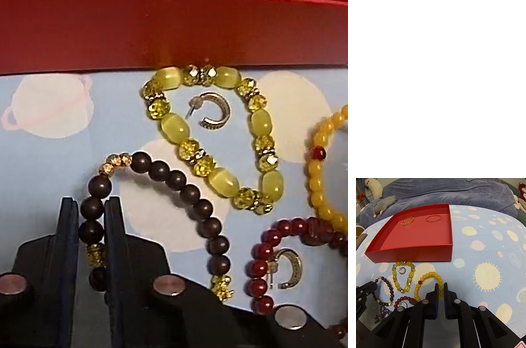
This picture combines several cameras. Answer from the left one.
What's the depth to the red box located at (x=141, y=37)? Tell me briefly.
Roughly 15.3 centimetres from the viewpoint.
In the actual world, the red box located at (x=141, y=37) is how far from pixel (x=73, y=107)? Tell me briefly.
About 4.2 centimetres.
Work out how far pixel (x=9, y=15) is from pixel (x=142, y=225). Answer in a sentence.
I get 9.4 centimetres.
